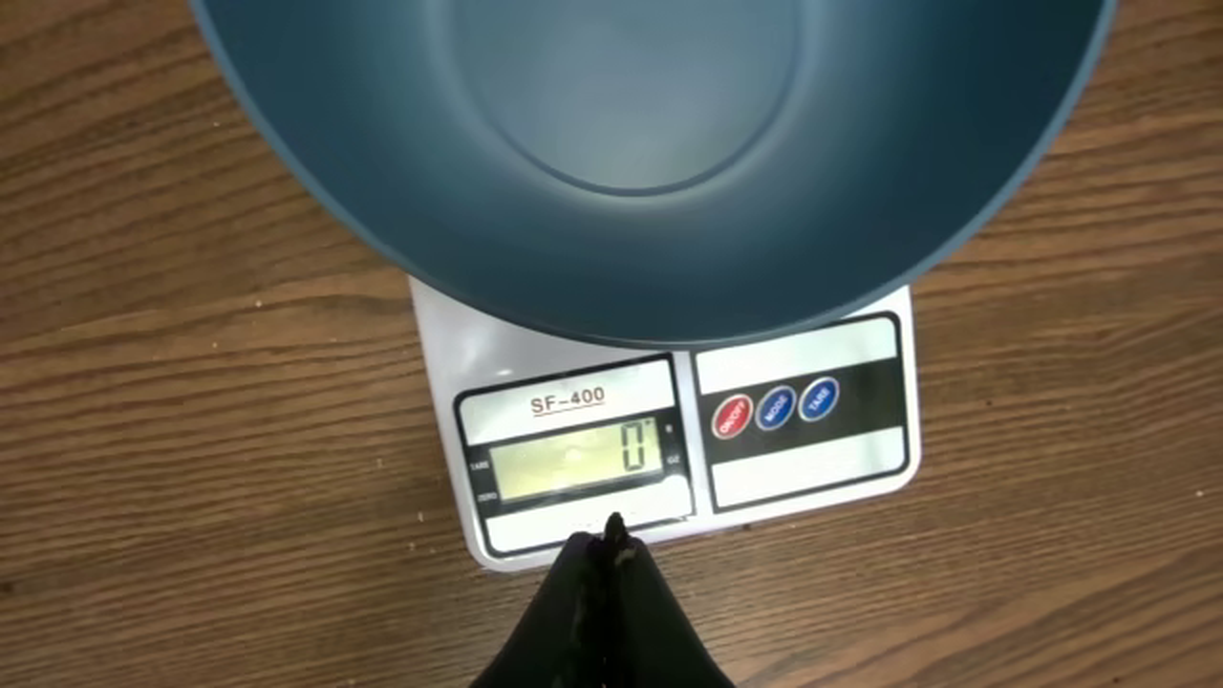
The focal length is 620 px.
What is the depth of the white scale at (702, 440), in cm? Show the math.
Real span: about 15.4 cm
Edges: (440, 425), (918, 425)
Span in pixels = 918 - 440 = 478 px
Distance = focal length * real span / span in pixels = 620 * 15.4 / 478 = 20.0 cm
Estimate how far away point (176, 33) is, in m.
0.19
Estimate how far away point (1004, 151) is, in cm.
11.8
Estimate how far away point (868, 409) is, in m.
0.20
